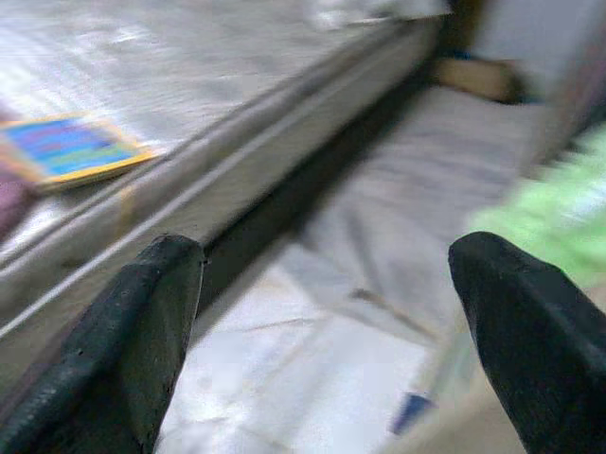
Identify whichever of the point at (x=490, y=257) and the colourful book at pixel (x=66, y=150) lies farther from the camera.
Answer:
colourful book at pixel (x=66, y=150)
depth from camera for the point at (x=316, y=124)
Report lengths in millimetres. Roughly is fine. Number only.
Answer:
865
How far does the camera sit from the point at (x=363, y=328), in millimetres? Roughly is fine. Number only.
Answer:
850
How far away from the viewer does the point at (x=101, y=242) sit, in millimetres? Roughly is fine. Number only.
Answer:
509
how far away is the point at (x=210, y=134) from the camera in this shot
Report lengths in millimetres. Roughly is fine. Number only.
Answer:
625
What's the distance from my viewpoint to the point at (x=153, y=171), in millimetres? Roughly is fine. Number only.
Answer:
556
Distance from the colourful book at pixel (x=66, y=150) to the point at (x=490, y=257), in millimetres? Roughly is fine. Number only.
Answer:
570
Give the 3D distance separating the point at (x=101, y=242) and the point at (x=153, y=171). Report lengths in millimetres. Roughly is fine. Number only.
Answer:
122
